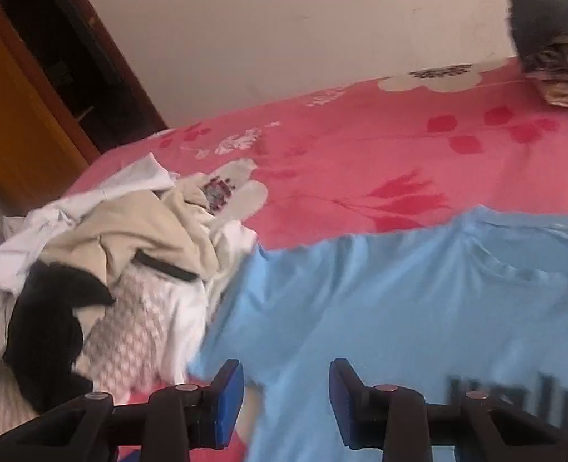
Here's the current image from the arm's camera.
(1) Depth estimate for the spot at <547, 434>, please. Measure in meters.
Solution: 0.064 m
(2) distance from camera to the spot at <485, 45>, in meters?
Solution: 1.224 m
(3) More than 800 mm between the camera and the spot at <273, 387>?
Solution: no
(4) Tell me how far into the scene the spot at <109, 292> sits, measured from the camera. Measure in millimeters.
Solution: 379 mm
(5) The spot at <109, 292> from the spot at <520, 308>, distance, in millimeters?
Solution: 378 mm
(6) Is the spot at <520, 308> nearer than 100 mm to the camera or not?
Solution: no
